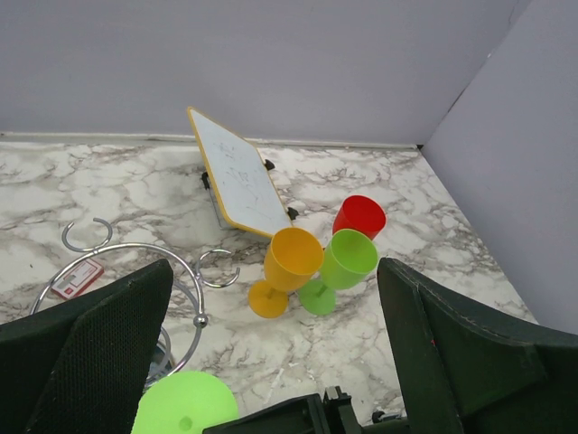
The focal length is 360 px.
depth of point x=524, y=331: 7.1 cm
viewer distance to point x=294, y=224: 77.4 cm
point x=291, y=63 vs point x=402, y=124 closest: point x=291, y=63
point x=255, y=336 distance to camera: 59.6 cm
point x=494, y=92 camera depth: 92.5 cm
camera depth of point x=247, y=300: 63.1 cm
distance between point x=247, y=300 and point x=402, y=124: 72.1 cm
